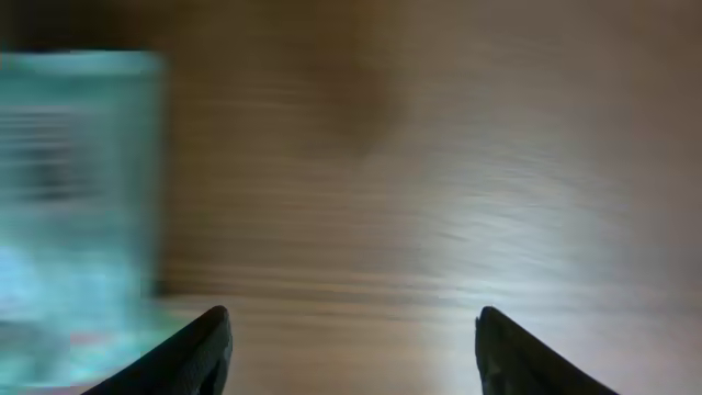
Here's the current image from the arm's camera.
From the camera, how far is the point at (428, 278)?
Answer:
15.0 centimetres
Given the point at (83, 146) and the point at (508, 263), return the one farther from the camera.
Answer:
the point at (508, 263)
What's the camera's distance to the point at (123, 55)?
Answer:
10.7 centimetres
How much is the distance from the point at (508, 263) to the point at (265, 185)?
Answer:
10.2 centimetres
